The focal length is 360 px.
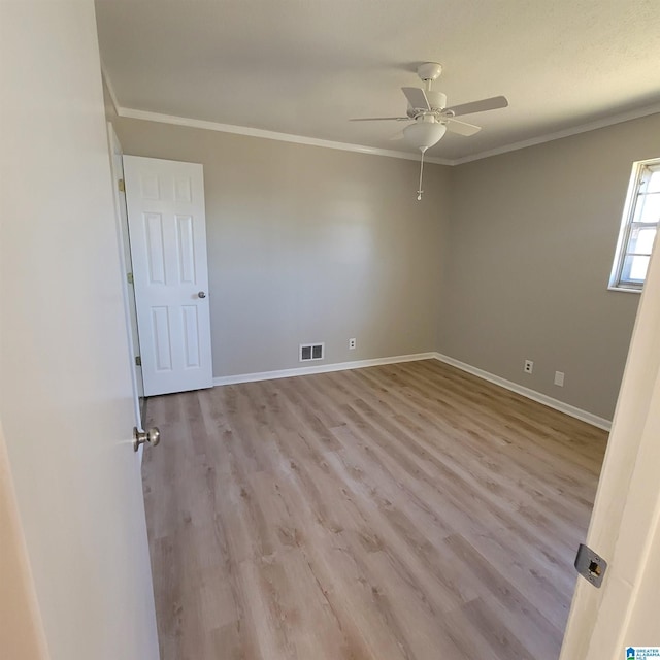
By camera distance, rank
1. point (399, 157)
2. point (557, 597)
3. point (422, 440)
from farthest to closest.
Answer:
point (399, 157) > point (422, 440) > point (557, 597)

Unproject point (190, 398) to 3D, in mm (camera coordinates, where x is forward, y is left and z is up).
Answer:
(3363, 1319, -647)

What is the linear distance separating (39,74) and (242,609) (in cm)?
175

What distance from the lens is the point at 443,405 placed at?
3396mm

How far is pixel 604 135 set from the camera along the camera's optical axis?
290cm

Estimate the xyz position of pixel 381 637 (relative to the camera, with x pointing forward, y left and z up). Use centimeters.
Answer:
(135, -19, -117)

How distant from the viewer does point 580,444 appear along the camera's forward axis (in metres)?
2.78

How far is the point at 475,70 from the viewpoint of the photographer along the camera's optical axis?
2168mm

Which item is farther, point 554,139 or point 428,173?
point 428,173

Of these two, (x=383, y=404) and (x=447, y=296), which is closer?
(x=383, y=404)

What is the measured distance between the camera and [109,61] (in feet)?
7.20

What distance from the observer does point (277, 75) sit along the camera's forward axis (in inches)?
91.7

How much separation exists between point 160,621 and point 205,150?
342 cm

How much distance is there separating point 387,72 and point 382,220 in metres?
2.01

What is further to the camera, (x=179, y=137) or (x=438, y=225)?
(x=438, y=225)

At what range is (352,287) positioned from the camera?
420cm

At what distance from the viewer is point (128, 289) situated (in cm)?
300

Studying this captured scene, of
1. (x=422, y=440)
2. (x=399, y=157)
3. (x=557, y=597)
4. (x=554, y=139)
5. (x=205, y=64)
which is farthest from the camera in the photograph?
(x=399, y=157)

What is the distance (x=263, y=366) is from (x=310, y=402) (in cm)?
83

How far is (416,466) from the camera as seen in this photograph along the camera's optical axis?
2.43 meters

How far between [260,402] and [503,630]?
7.87ft

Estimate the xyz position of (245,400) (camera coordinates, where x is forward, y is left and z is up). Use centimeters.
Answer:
(337, 79, -67)

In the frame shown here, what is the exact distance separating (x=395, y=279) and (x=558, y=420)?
2267mm
